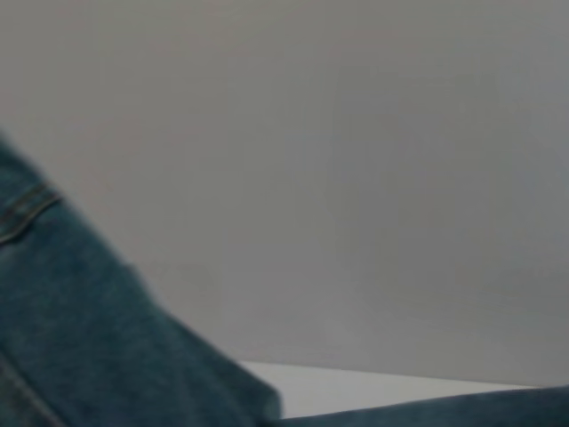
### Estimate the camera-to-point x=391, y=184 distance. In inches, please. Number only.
14.1

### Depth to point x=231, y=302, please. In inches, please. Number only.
17.3

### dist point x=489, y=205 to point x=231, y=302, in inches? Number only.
8.4

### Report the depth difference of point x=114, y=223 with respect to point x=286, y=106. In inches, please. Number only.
3.4

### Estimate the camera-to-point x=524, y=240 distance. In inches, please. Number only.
13.2

